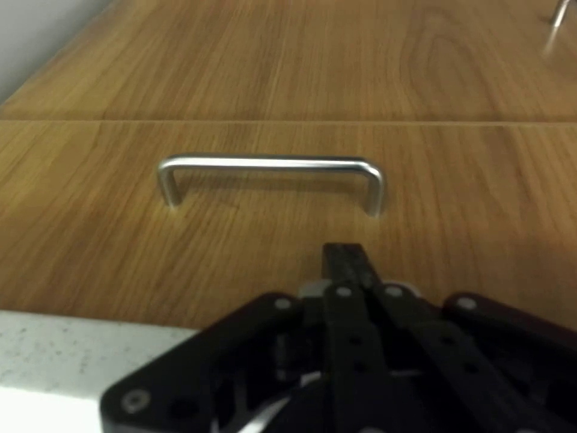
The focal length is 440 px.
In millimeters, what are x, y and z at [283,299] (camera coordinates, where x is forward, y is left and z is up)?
(121, 1, -23)

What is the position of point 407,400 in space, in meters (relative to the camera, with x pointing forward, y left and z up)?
(0.088, -0.023, -0.036)

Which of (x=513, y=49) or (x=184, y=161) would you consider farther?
(x=513, y=49)

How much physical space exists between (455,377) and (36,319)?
5.63 inches

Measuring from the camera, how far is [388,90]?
32.5 cm

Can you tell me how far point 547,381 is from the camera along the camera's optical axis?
0.351ft

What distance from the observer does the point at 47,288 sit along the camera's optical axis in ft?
0.687

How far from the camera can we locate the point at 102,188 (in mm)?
260

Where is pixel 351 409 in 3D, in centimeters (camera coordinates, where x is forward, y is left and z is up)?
(7.6, -1.1, -3.3)

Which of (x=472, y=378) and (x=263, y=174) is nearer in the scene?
(x=472, y=378)

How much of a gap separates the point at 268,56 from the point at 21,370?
305 mm

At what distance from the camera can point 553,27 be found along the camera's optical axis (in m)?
0.381

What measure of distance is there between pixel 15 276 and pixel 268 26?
313 millimetres

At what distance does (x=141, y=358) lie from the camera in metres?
0.147

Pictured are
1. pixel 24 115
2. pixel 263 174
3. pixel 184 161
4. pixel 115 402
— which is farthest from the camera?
pixel 24 115

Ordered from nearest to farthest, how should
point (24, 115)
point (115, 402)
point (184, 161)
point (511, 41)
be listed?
point (115, 402), point (184, 161), point (24, 115), point (511, 41)

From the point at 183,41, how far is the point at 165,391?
1.248 feet

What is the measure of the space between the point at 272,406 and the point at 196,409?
0.035 meters

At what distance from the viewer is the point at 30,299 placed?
20.6 cm

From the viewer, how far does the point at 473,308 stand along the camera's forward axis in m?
0.121

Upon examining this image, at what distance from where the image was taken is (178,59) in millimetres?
379

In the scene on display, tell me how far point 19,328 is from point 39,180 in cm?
14.3

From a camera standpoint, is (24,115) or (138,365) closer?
(138,365)
